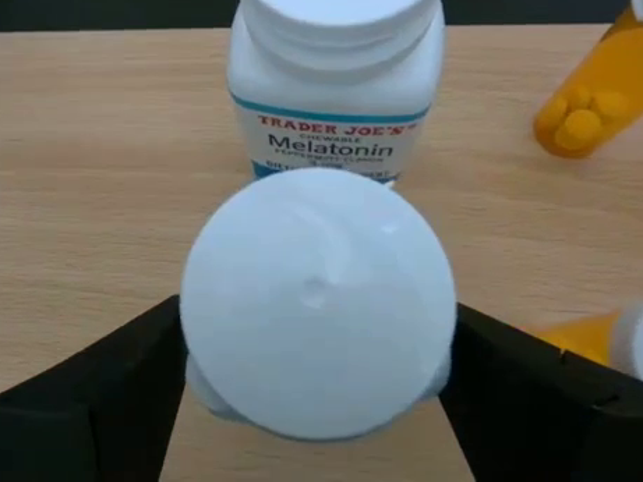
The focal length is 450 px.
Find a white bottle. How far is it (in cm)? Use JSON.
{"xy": [336, 41], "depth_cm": 8.1}
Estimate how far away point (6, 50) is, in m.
0.192
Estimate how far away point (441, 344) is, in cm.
6.4
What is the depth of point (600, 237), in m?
0.142
